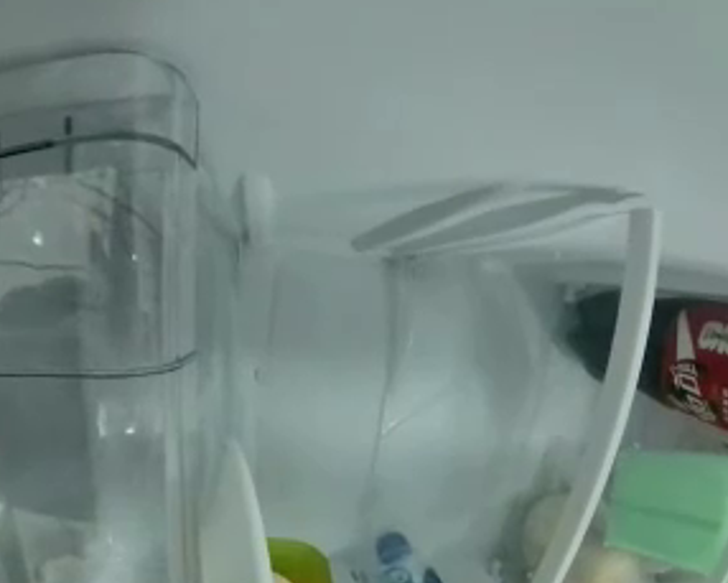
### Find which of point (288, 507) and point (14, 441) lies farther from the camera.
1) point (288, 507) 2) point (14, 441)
1) point (288, 507)

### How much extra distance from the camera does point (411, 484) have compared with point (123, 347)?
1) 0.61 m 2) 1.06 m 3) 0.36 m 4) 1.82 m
3) 0.36 m

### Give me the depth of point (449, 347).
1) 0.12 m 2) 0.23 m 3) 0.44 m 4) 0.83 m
3) 0.44 m

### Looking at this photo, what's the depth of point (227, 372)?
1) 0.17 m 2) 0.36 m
2) 0.36 m

